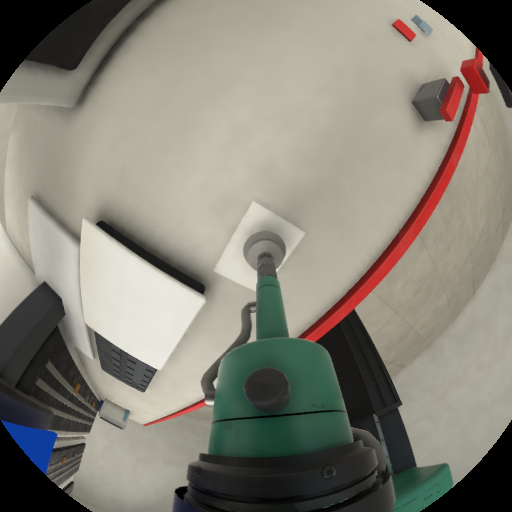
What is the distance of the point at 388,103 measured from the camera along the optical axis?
125 millimetres

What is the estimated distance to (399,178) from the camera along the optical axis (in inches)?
6.65

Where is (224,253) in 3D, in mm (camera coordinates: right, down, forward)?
(-37, -3, 214)

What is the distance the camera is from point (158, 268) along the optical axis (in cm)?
20.0

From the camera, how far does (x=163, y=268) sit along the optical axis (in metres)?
0.202

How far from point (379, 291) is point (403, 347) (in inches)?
58.65

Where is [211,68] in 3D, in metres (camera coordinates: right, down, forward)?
(-0.048, -0.201, 0.118)

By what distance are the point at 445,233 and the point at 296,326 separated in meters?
1.784

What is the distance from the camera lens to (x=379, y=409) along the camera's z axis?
299 mm

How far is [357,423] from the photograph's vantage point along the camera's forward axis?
0.954ft

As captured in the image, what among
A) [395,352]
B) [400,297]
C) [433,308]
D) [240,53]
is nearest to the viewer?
[240,53]

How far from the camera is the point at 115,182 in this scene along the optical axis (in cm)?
17.1

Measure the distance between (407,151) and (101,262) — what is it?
1.401 feet

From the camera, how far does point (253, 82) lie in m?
0.129

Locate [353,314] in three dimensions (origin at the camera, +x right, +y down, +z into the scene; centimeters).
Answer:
(40.6, 24.4, 66.2)

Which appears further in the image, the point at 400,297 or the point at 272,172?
the point at 400,297

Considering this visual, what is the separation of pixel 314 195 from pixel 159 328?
0.894ft

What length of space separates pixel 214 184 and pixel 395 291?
5.480 feet

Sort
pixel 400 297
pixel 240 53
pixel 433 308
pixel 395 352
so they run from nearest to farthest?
1. pixel 240 53
2. pixel 400 297
3. pixel 433 308
4. pixel 395 352

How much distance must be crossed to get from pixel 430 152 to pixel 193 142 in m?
0.316

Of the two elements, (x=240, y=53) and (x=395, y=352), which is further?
(x=395, y=352)

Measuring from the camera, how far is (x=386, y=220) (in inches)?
7.68

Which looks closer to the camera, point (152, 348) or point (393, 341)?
point (152, 348)
